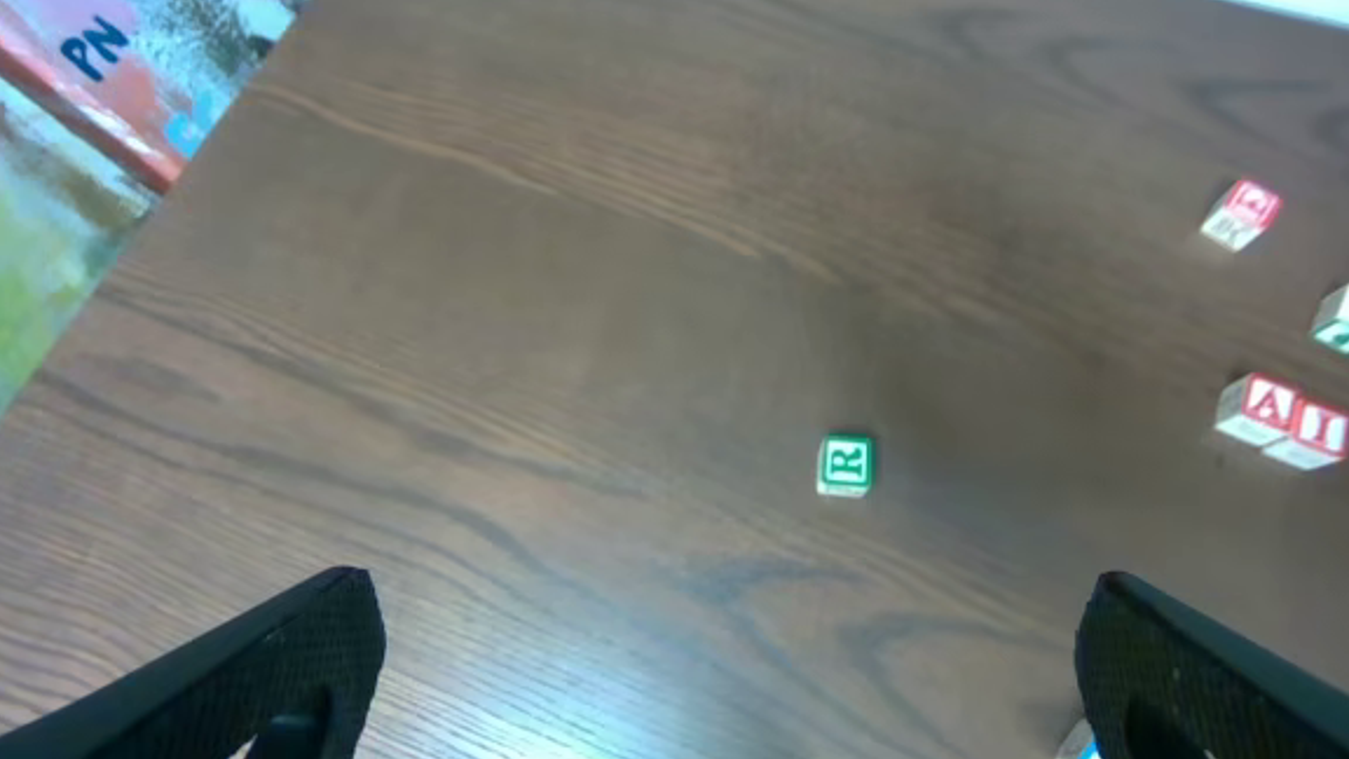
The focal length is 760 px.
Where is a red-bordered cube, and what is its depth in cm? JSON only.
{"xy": [1317, 443], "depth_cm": 44.4}
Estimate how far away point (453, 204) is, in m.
0.565
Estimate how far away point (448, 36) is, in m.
0.625
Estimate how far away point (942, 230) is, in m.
0.540
